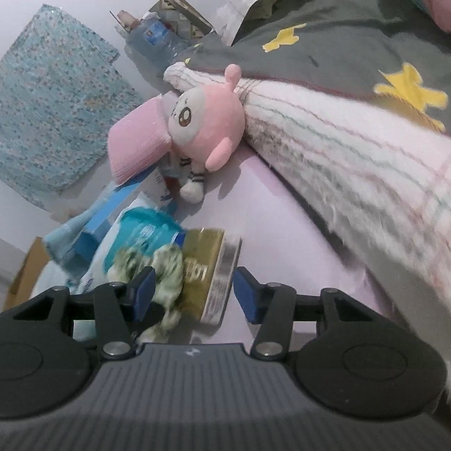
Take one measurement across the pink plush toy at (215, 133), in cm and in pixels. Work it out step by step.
True span ≈ 7.2 cm
Edges: (171, 137), (243, 131)
Span in pixels = sqrt((243 - 171)^2 + (137 - 131)^2) = 72 px
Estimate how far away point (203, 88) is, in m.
0.241
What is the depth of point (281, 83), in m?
0.224
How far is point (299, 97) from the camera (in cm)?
19.1
